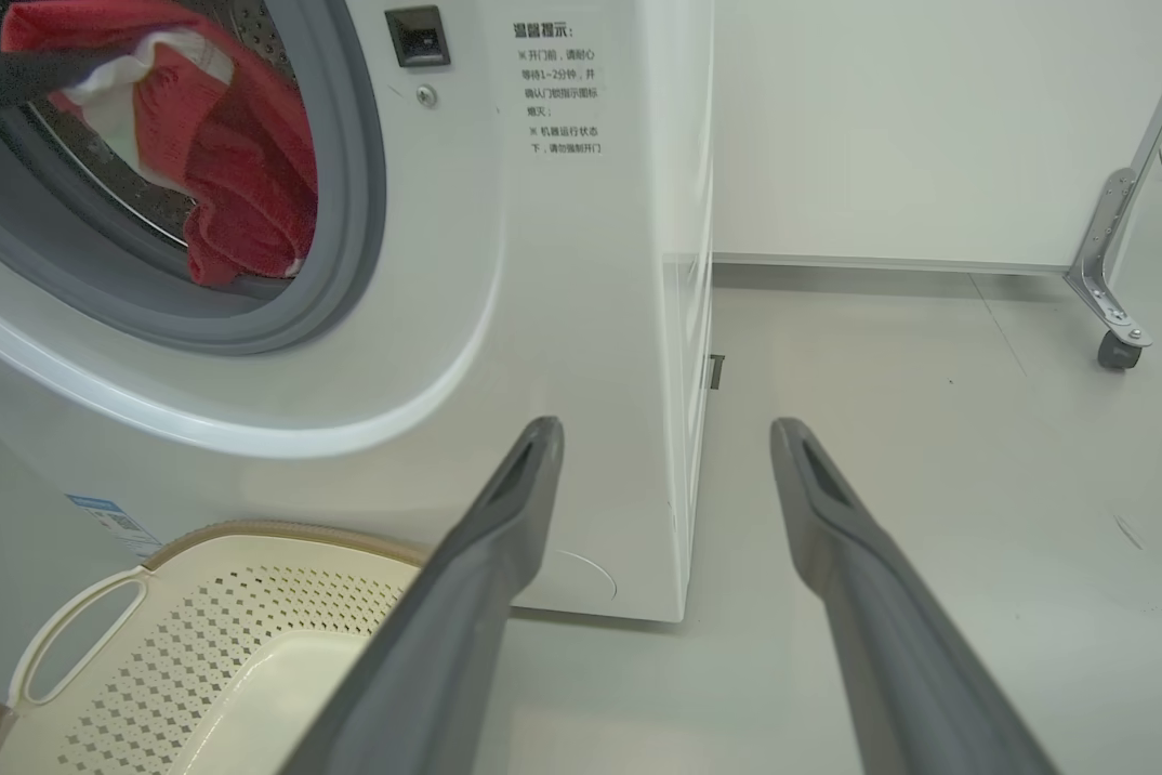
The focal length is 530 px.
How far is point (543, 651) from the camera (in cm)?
48.5
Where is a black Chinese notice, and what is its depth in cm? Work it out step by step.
Location: (556, 58)
Edges: (521, 91), (599, 84)
Apparent size = √((599 − 521)² + (91 − 84)²) = 78 px
Actual size ≈ 3.0 cm
Distance from the camera = focal length × actual size ÷ apparent size = 530 × 3.0 ÷ 78 = 20.4 cm
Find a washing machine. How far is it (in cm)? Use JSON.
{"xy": [321, 397], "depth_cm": 35.0}
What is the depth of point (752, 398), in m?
0.729
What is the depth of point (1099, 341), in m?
0.764
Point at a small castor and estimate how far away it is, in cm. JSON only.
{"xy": [1119, 356], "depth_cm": 69.7}
